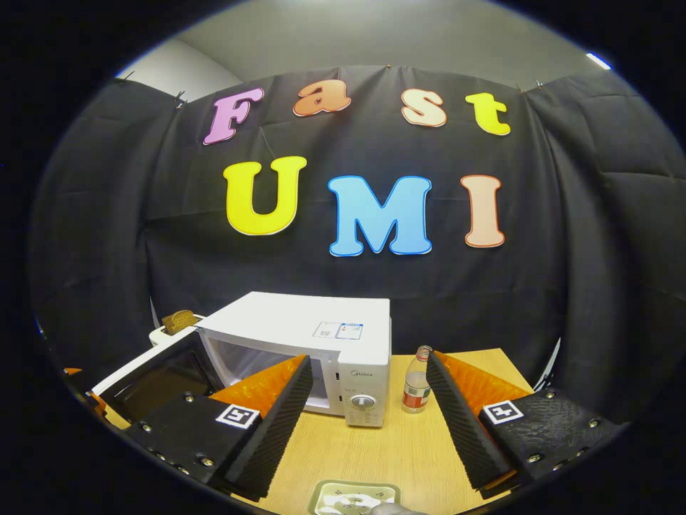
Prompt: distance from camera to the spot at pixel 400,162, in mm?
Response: ~723mm.

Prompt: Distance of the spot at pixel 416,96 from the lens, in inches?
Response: ~26.9in.

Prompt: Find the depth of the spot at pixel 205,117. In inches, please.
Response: ~29.1in.

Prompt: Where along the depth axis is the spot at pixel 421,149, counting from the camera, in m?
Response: ~0.706m.

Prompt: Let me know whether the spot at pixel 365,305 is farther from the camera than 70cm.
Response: Nope.

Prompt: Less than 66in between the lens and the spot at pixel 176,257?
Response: Yep.

